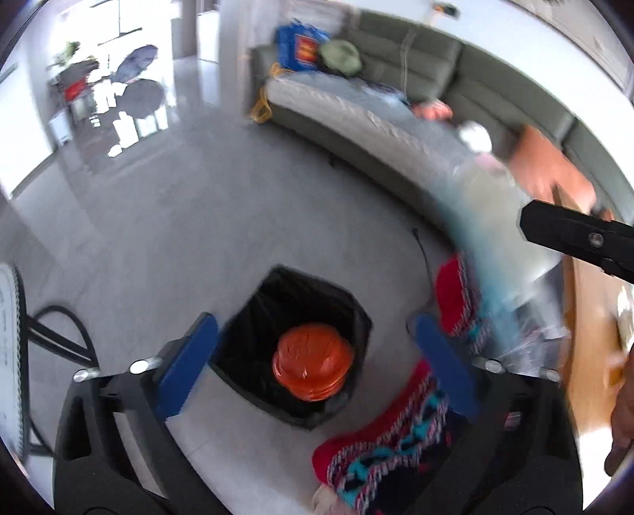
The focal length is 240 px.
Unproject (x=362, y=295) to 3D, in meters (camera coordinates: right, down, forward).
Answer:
(0.167, 0.159, 0.914)

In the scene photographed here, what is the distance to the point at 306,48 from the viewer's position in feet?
3.557

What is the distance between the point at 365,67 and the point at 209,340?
5.442 ft

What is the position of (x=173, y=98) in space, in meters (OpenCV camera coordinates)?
(-1.550, -1.652, 1.885)

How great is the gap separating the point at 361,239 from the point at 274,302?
0.533 metres

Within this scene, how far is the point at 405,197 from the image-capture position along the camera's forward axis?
101.0 cm

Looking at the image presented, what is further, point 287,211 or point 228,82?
point 228,82

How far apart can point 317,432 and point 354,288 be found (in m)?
0.538

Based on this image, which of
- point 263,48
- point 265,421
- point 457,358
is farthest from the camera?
point 263,48

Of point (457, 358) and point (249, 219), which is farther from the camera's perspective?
point (249, 219)

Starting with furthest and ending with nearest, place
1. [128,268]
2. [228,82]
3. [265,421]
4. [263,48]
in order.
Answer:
[228,82]
[263,48]
[128,268]
[265,421]

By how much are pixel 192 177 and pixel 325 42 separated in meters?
1.113

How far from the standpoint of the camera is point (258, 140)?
4.647 feet

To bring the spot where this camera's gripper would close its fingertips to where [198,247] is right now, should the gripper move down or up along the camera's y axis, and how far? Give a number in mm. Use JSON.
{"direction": "up", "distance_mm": 60}

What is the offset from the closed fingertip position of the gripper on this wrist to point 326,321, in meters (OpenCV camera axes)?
(0.023, 0.161, 0.557)

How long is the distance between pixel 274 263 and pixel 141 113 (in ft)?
7.653

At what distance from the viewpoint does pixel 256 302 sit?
635 mm

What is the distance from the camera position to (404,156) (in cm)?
86.5

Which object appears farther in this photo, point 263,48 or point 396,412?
point 263,48

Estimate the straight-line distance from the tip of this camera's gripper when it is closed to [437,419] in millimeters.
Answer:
419

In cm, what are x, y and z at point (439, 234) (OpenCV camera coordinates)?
(61.9, -9.9, 115.3)

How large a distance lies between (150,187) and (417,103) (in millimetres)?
1577

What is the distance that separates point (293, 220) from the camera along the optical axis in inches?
42.28

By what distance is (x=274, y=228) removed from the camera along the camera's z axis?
103.6 cm

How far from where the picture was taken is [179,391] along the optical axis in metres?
0.068

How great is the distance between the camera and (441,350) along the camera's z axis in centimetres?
8.3

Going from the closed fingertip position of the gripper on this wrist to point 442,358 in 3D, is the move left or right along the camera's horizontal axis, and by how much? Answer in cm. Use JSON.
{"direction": "right", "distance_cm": 4.8}
